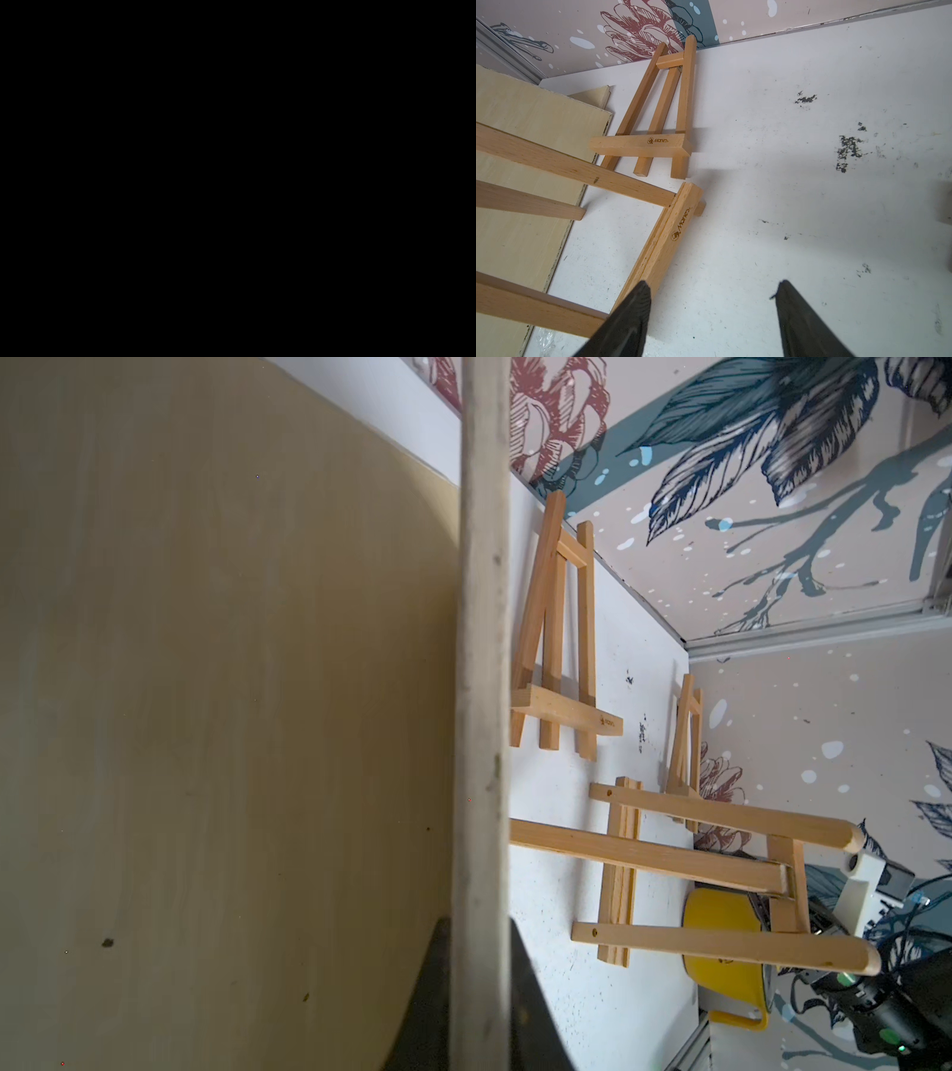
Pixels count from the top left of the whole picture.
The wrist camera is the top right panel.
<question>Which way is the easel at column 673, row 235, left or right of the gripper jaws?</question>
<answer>left</answer>
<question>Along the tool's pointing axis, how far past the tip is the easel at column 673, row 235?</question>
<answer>0.099 m</answer>
